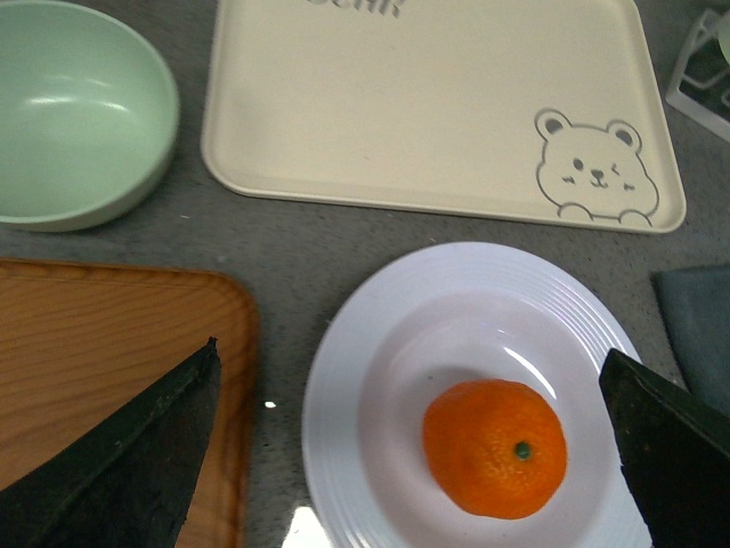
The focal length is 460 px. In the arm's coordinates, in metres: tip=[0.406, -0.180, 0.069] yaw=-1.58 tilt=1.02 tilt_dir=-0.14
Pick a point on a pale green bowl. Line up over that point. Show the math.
Pale green bowl: pixel (70, 115)
Spot straight below the gripper: (317, 450)
Error right in the image ≈ -0.171 m
Error up in the image ≈ 0.193 m
Image right, in the arm's axes = (cos(yaw), sin(yaw)) = (cos(-1.58), sin(-1.58)) = (-0.009, -1.000)
Image up, in the arm's axes = (-sin(yaw), cos(yaw)) = (1.000, -0.009)
Move = error right × image right + error up × image up = -0.171 × (-0.009, -1.000) + 0.193 × (1.000, -0.009) = (0.195, 0.169) m
Goal = tip + move = (0.406, -0.180) + (0.195, 0.169) = (0.601, -0.011) m
Length of the move = √(0.195² + 0.169²) = 0.258 m
Lined up already (within 0.02 m)? 0.258 ≥ 0.02, so no
